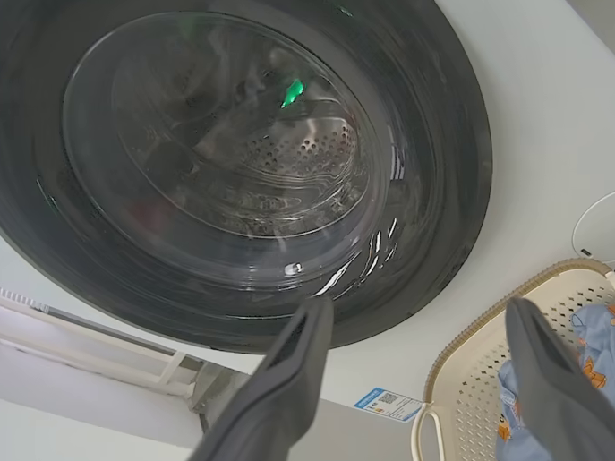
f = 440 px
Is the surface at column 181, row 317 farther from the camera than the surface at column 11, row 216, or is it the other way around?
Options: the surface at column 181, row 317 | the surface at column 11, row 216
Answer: the surface at column 181, row 317
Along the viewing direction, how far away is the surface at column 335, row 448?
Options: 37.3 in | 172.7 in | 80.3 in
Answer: 37.3 in
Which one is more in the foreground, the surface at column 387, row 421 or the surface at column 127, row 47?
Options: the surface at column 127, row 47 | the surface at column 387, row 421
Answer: the surface at column 127, row 47
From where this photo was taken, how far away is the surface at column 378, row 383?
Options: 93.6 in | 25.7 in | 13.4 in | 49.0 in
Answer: 25.7 in
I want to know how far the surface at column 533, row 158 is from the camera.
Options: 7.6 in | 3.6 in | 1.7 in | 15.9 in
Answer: 15.9 in
